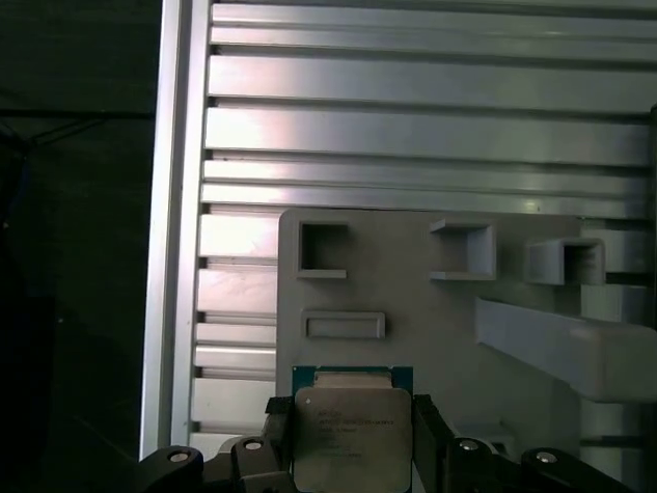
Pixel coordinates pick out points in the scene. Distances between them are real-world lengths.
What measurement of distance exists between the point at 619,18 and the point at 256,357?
37.0 cm

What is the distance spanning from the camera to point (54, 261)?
3.775 feet

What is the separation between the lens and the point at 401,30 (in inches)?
12.19

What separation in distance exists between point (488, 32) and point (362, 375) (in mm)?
279

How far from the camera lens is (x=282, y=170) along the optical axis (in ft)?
1.00

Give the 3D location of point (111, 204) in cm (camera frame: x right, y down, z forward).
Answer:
(-61.6, -11.8, 116.1)

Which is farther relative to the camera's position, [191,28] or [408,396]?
[191,28]

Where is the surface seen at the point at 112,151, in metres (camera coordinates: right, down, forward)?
(-0.616, -0.273, 1.169)

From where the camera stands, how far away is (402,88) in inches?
12.09

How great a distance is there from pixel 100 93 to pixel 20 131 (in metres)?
0.23

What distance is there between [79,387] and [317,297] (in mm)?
1136

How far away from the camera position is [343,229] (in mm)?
296

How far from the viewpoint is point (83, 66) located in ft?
3.89

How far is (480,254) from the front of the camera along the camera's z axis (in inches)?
10.69

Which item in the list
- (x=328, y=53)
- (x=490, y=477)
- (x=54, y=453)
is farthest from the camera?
(x=54, y=453)

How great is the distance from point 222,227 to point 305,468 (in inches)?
7.66

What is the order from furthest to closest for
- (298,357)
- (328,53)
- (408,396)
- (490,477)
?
(328,53) → (298,357) → (408,396) → (490,477)

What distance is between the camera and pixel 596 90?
307 mm

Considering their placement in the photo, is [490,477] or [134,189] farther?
[134,189]

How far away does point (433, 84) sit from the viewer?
0.31 meters

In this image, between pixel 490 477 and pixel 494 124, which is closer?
pixel 490 477

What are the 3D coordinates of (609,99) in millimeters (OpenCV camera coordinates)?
(210, -110, 307)

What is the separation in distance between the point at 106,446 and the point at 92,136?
87.3 cm
